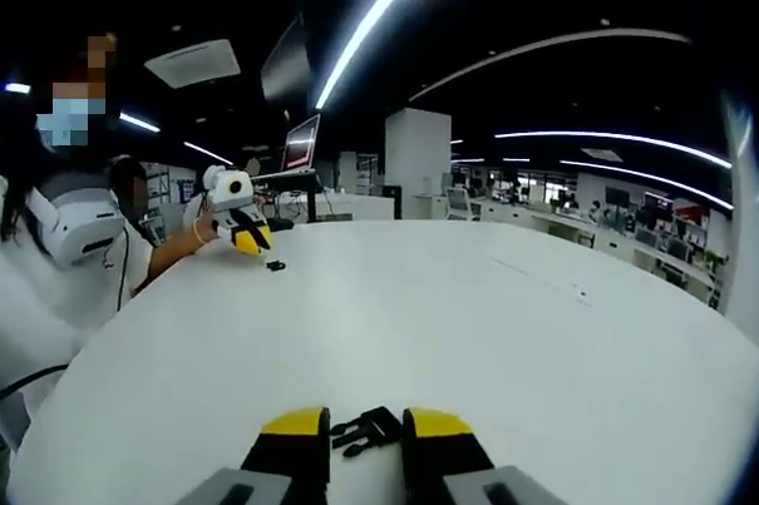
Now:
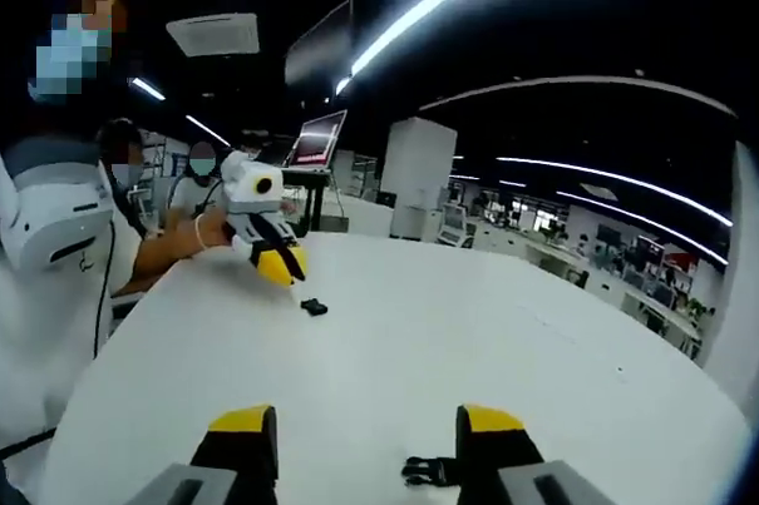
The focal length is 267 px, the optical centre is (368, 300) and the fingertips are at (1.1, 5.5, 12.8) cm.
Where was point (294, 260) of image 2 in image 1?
[261, 235]
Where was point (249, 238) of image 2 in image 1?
[228, 226]
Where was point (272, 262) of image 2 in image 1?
[245, 239]
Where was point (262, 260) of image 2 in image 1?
[238, 239]
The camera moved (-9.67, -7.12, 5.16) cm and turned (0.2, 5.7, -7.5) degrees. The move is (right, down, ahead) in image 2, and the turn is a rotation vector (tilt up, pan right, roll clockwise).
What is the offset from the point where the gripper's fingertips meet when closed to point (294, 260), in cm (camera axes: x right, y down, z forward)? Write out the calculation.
In image 1: (261, 235)
Lens distortion: too large to triangulate
Depth ≈ 30.7 cm
Right of the camera ≈ -8.8 cm
Down from the camera ≈ -4.8 cm
From the fingertips = (right, down, depth) − fingertips = (-8.8, -4.8, 30.7) − (1.1, 5.5, 12.8) = (-9.9, -10.3, 17.9) cm
Would closing now pinch that exact spot? no
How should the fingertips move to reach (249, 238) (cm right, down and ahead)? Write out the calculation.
In image 1: (228, 226)
Lens distortion: too large to triangulate
Depth ≈ 29.8 cm
Right of the camera ≈ -14.6 cm
Down from the camera ≈ -7.5 cm
From the fingertips = (right, down, depth) − fingertips = (-14.6, -7.5, 29.8) − (1.1, 5.5, 12.8) = (-15.7, -13.0, 17.0) cm
Would closing now pinch that exact spot? no
